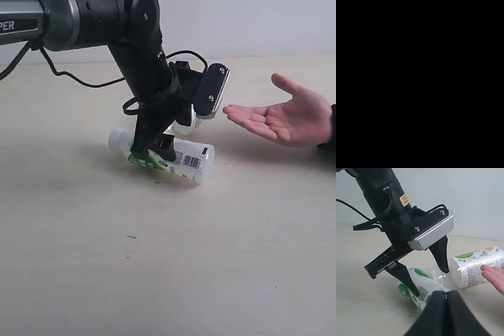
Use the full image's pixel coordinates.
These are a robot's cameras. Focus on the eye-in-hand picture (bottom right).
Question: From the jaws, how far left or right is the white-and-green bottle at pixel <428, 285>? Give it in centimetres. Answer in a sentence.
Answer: Relative to the jaws, the side-to-side position of the white-and-green bottle at pixel <428, 285> is 2.8 centimetres left.

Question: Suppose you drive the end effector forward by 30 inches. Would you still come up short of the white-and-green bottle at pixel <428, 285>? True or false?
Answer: False

